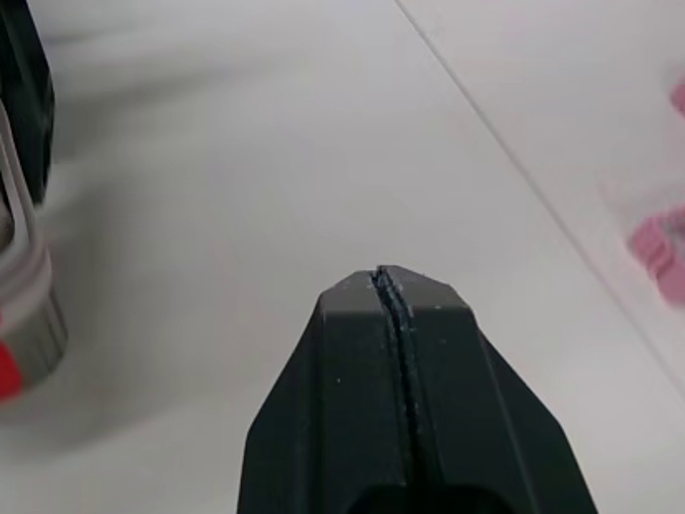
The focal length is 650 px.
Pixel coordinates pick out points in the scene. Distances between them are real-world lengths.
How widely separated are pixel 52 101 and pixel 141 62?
0.082m

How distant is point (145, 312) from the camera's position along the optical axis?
217 mm

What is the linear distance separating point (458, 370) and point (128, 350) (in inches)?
6.39

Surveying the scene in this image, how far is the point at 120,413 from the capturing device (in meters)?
0.195

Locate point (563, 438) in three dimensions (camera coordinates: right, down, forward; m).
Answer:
(0.022, 0.018, 0.066)

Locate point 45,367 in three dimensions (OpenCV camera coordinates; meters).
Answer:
(-0.090, 0.033, 0.193)

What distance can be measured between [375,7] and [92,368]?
0.233m

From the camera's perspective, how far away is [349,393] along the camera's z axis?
0.065 meters

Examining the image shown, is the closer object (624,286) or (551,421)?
(551,421)

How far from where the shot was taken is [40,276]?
0.160m

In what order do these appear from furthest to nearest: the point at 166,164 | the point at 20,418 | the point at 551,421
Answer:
the point at 166,164, the point at 20,418, the point at 551,421

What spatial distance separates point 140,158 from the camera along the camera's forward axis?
256 millimetres

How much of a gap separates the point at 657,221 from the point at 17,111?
0.238 m

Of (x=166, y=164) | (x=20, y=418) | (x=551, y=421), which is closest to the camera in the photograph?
(x=551, y=421)

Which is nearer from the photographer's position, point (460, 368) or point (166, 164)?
point (460, 368)

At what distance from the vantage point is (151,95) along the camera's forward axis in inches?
10.88

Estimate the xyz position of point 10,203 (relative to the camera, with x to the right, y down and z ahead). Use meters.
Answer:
(-0.083, -0.014, 0.158)

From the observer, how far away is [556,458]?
6.4 cm

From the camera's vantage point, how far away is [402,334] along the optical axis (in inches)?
2.87

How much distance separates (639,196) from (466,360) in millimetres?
250

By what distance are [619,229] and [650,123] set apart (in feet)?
0.242

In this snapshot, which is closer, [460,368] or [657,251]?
[460,368]

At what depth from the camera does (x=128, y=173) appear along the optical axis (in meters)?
0.251
